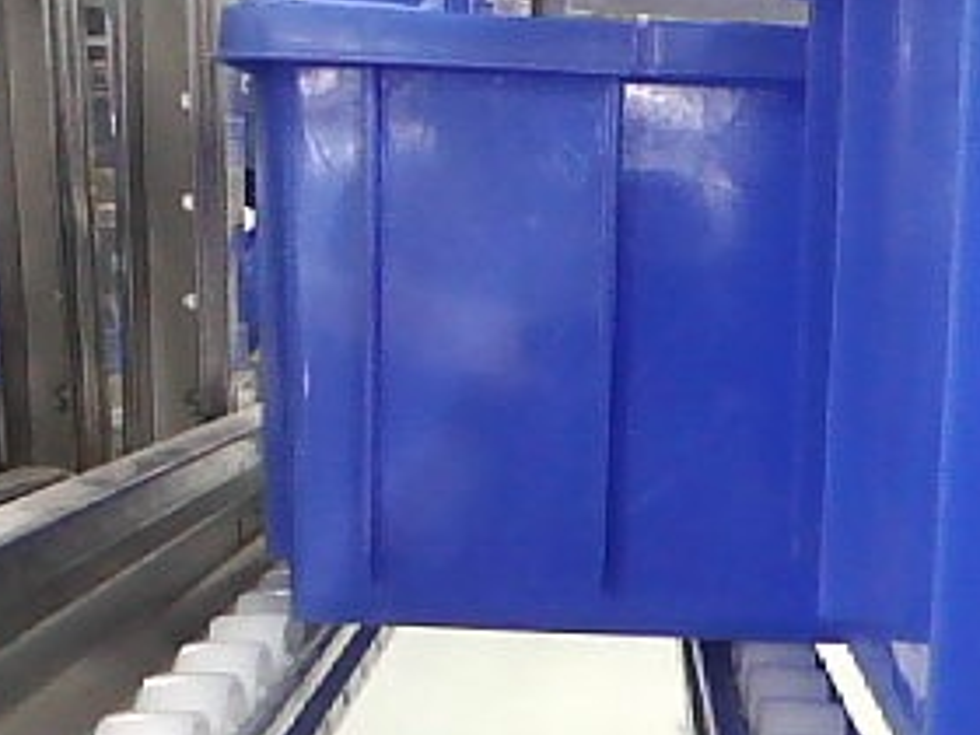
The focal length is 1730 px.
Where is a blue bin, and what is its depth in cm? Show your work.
Pixel: (547, 365)
Edges: (510, 625), (528, 24)
Apparent span = sqrt((528 - 510)**2 + (625 - 24)**2) = 601 px
Actual span ~ 17.7 cm
Depth = focal length * actual span / apparent span = 1730 * 17.7 / 601 = 51.0 cm
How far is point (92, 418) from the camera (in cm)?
85.3
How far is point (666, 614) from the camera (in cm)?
51.4
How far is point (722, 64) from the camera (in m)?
0.458
